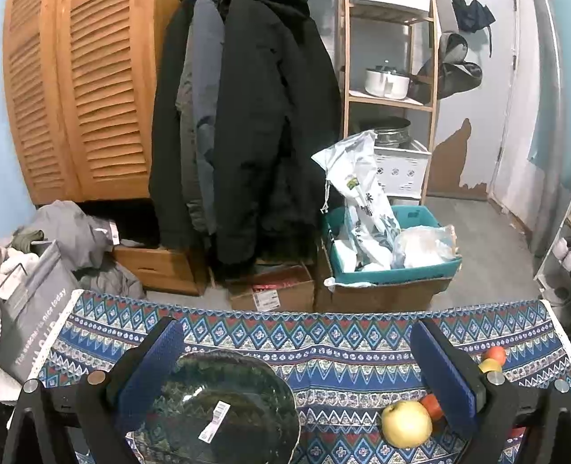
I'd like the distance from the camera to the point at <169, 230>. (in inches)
28.0in
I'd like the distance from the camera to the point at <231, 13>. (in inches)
18.6in
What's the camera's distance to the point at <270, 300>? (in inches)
32.9in
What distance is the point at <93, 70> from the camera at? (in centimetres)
53.9cm
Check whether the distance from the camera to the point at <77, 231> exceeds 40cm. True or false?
True
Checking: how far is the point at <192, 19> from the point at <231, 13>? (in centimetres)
10.3cm
